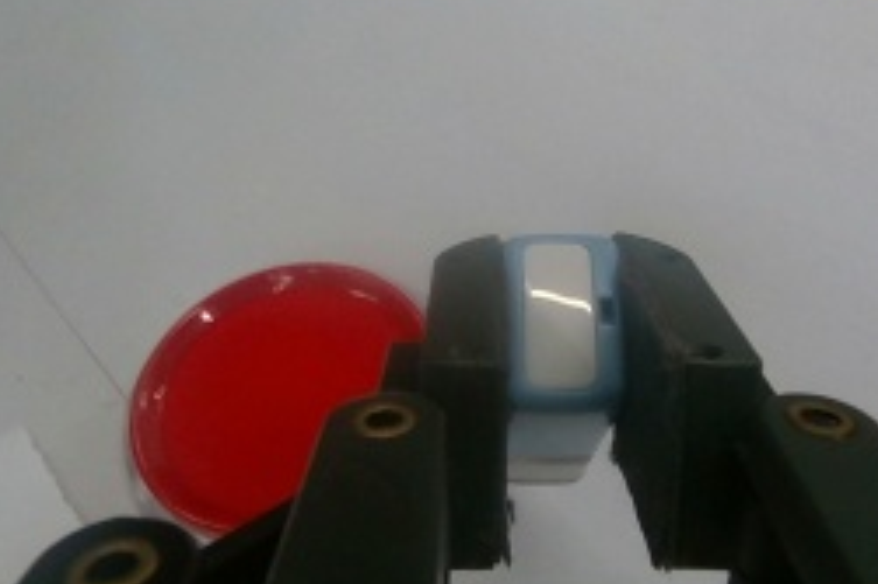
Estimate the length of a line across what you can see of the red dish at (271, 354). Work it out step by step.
Physical span: about 7.2 cm
Edges: (161, 499), (347, 267)
Span in the image = sqrt((347 - 161)^2 + (499 - 267)^2) = 297 px
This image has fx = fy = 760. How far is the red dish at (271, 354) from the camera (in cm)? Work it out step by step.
Depth = focal length * physical span / span in the image = 760 * 7.2 / 297 = 18.4 cm
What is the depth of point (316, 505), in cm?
5.9
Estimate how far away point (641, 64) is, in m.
0.281
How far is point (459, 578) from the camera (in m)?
0.167
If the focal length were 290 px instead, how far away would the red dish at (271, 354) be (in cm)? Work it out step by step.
Depth = focal length * physical span / span in the image = 290 * 7.2 / 297 = 7.0 cm
